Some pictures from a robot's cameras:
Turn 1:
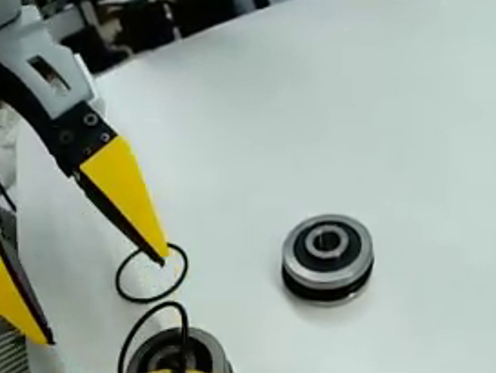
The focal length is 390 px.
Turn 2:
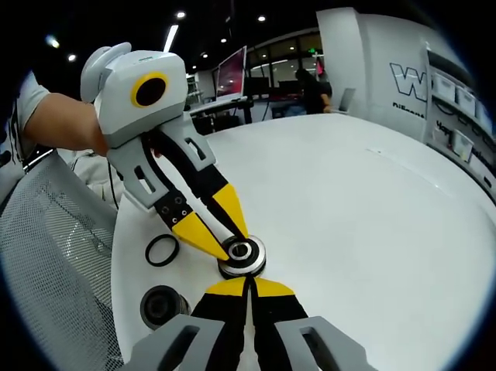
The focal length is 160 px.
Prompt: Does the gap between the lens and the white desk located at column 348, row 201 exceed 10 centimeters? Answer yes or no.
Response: Yes

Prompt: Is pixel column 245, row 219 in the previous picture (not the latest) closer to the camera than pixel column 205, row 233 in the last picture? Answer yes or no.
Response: No

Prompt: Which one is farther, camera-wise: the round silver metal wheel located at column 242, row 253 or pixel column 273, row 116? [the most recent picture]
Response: Pixel column 273, row 116

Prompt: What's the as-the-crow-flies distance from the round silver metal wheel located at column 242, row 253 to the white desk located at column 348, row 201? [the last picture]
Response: 16.0 centimeters

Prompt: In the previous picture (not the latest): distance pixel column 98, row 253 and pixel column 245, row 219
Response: 9.5 centimeters

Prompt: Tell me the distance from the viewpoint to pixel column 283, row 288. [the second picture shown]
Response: 8.8 centimeters

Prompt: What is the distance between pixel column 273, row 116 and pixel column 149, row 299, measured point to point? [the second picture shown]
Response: 213.8 centimeters

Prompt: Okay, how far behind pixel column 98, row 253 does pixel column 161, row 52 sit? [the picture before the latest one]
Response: 35.4 centimeters

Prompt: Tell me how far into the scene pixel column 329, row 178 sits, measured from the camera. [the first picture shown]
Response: 23.7 centimeters

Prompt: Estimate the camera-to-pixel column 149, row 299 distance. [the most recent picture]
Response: 9.5 centimeters

